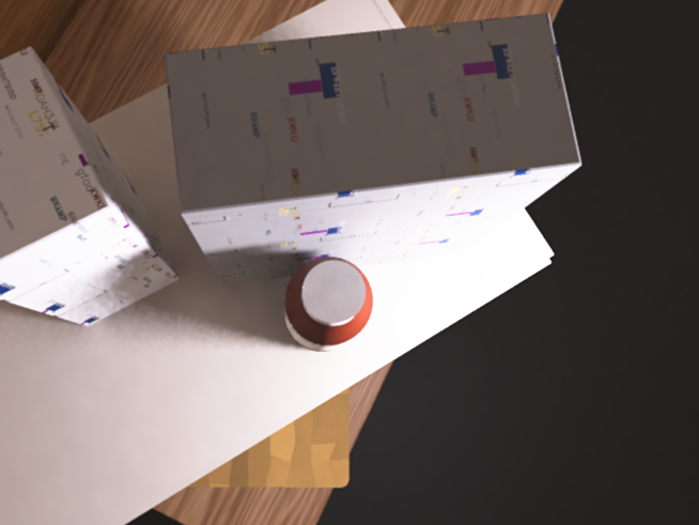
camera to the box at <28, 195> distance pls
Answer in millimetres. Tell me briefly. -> The box at <28, 195> lies at roughly 266 mm from the camera.
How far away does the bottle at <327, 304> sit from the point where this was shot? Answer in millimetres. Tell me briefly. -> The range from the camera to the bottle at <327, 304> is 342 mm.
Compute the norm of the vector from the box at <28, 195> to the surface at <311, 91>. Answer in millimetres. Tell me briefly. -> The 3D distance between the box at <28, 195> and the surface at <311, 91> comes to 113 mm.
